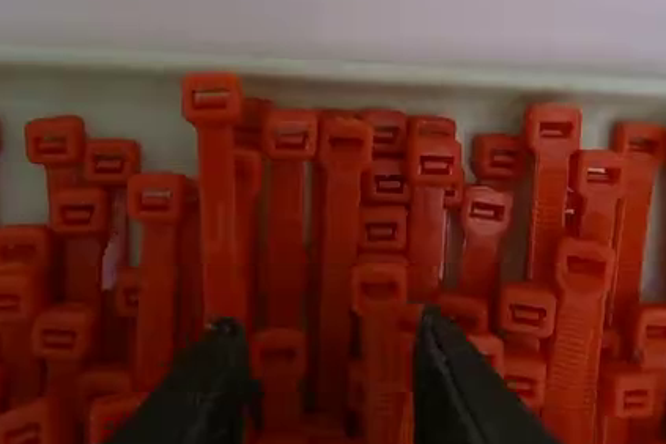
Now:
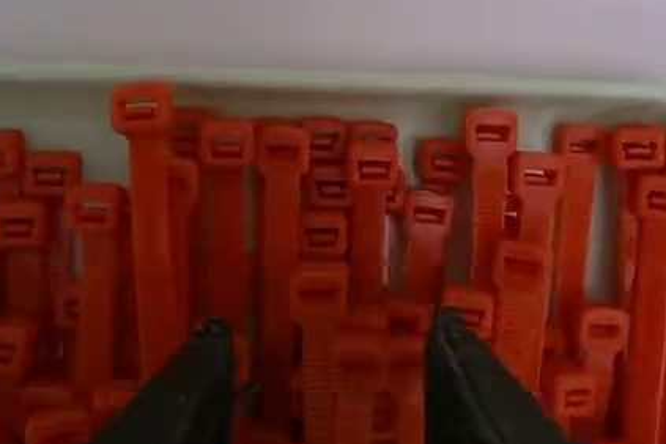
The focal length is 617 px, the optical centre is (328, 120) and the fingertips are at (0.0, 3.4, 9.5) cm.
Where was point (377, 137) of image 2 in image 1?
[436, 132]
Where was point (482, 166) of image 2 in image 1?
[545, 163]
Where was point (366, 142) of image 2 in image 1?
[427, 136]
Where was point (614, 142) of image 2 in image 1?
out of view
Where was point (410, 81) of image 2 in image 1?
[470, 75]
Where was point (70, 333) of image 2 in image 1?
[129, 320]
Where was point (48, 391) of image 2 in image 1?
[107, 377]
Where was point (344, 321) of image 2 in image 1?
[404, 316]
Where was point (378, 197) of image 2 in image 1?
[437, 192]
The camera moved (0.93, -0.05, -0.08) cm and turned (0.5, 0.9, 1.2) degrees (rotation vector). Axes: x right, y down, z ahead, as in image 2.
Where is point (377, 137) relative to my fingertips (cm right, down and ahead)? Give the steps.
Match in image 1: (436, 132)
Lens distortion: small
With the camera's turn undone = (436, 132) rotated by (-0.5, -0.9, -1.2) degrees = (426, 135)
Disparity in x = 426 - 377 = 49 px
Pixels from centre = 426 - 328 = 98 px
Depth = (focal length * move right - pixels from centre * move ahead) / disparity = (617 * 0.93 - 98 * (-0.08)) / 49 = (573.81 - (-7.84)) / 49 = 581.65 / 49 = 11.9 cm
Right of the camera = (x - centre x) * depth / focal length = (377 - 328) * 11.9 / 617 = 0.9 cm
Down from the camera = (y - centre y) * depth / focal length = (137 - 120) * 11.9 / 617 = 0.3 cm
From the fingertips = (right, down, depth) - fingertips = (0.9, 0.3, 11.9) - (0.0, 3.4, 9.5) = (0.9, -3.1, 2.4) cm
Between the fingers? no
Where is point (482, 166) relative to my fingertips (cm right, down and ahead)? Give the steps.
Match in image 1: (545, 163)
Lens distortion: small
With the camera's turn undone = (545, 163) rotated by (-0.5, -0.9, -1.2) degrees = (535, 164)
Disparity in x = 535 - 482 = 53 px
Pixels from centre = 535 - 328 = 207 px
Depth = (focal length * move right - pixels from centre * move ahead) / disparity = (617 * 0.93 - 207 * (-0.08)) / 53 = (573.81 - (-16.56)) / 53 = 590.37 / 53 = 11.1 cm
Right of the camera = (x - centre x) * depth / focal length = (482 - 328) * 11.1 / 617 = 2.8 cm
Down from the camera = (y - centre y) * depth / focal length = (166 - 120) * 11.1 / 617 = 0.8 cm
From the fingertips = (right, down, depth) - fingertips = (2.8, 0.8, 11.1) - (0.0, 3.4, 9.5) = (2.8, -2.6, 1.6) cm
Between the fingers? no
